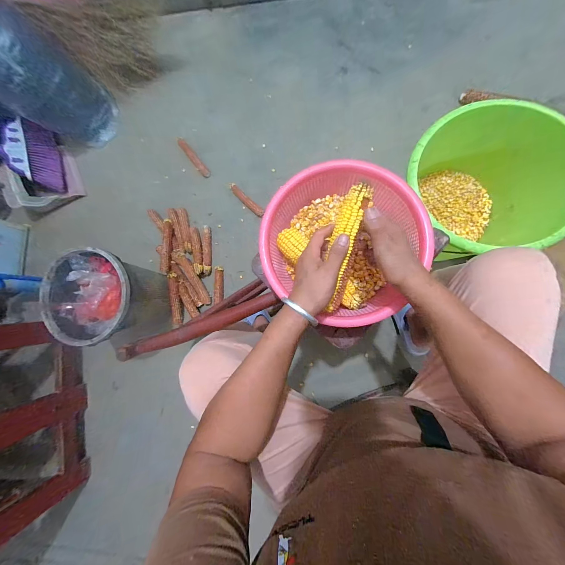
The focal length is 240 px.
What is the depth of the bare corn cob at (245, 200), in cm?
92.1
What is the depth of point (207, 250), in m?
0.91
